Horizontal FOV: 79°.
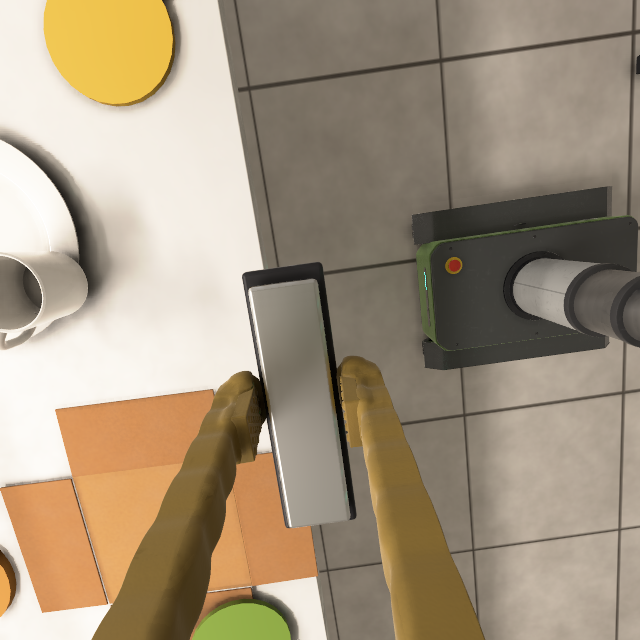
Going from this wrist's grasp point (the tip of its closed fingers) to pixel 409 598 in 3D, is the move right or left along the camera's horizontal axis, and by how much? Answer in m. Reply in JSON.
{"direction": "right", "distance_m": 0.023}

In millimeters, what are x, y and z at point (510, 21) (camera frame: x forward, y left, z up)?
(1175, -582, 911)

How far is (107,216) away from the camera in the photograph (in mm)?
514

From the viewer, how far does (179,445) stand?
1.900 ft

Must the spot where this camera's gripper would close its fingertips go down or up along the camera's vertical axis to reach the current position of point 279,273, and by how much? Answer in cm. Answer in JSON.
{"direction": "up", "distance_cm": 5.1}

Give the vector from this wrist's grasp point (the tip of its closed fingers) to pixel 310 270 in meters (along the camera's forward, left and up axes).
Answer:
(-0.012, -0.004, 0.053)

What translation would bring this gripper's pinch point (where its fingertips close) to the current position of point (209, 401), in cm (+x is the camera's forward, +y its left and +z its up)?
(39.8, 15.5, -8.8)

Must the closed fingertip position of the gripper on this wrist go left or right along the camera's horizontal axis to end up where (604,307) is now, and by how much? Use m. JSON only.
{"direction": "right", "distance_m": 0.567}

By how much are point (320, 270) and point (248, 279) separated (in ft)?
0.098

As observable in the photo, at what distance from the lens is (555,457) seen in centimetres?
149.2

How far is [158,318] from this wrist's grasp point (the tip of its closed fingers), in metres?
0.435

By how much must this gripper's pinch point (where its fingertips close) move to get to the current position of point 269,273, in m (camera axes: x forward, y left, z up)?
(-0.012, 0.012, 0.051)

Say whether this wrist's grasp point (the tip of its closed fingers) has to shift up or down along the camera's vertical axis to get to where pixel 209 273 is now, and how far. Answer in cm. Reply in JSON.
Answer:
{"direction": "up", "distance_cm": 9.7}

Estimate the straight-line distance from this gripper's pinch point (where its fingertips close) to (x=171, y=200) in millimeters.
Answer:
434

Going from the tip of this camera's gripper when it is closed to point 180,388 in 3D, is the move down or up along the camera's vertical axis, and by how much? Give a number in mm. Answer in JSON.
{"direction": "down", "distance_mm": 69}

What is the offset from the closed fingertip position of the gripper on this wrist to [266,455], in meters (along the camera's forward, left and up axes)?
(0.417, 0.073, -0.174)

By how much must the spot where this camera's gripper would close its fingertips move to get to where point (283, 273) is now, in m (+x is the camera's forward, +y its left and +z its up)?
(-0.012, 0.007, 0.051)

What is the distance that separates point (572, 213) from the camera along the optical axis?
1148 millimetres
